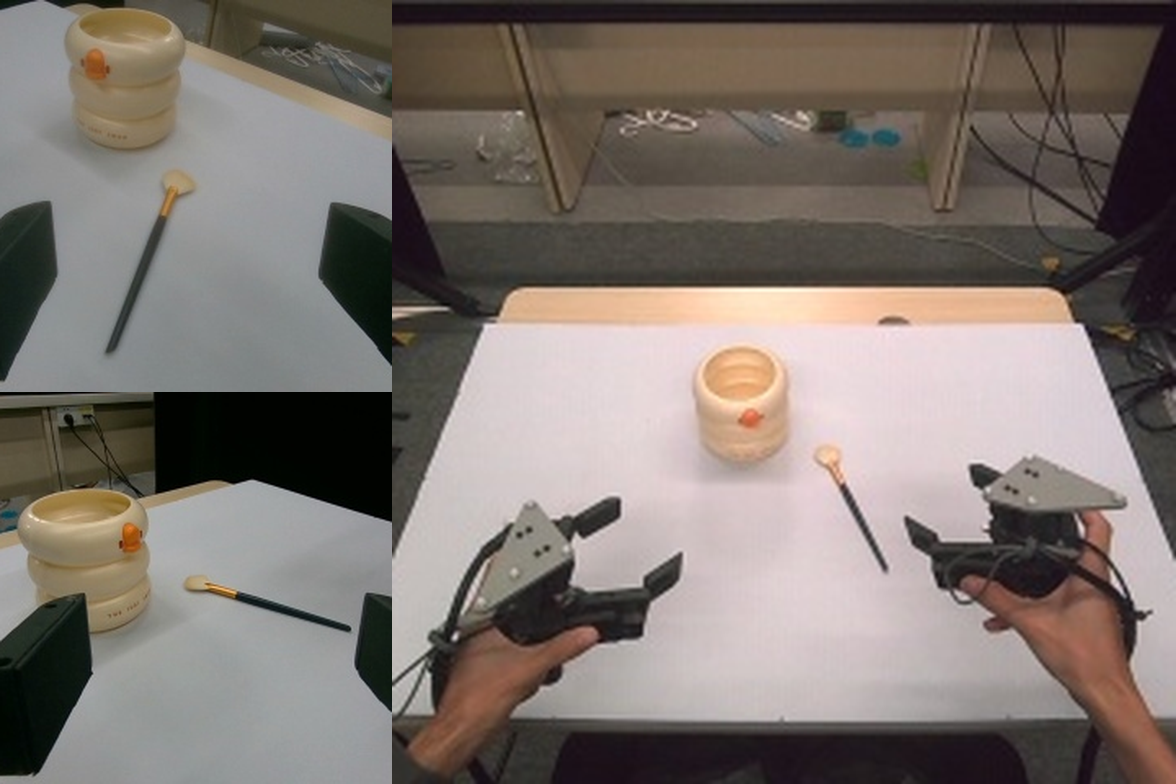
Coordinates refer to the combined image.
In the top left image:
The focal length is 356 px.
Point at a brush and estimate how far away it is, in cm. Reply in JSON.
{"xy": [149, 260], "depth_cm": 25.1}
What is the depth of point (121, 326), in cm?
21.7
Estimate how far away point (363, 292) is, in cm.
8.5
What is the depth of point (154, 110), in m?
0.314
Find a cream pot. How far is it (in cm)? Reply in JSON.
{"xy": [126, 75], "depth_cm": 28.2}
